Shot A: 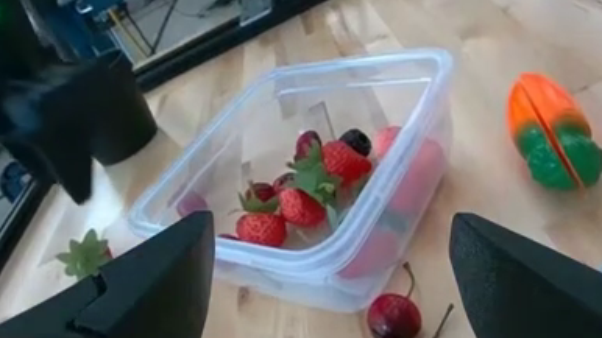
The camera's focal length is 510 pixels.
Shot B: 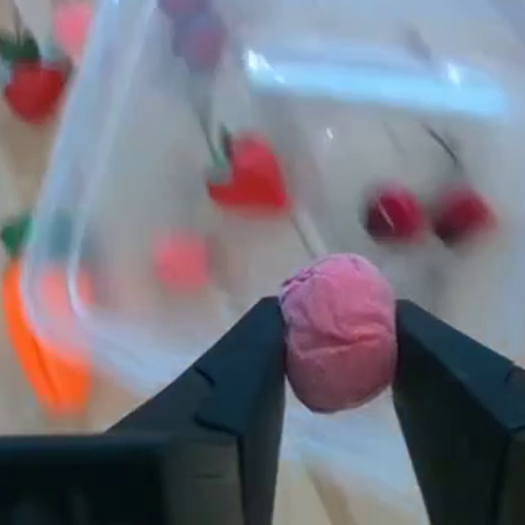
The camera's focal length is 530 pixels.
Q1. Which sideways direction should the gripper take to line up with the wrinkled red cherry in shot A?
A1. right

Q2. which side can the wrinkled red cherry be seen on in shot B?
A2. right

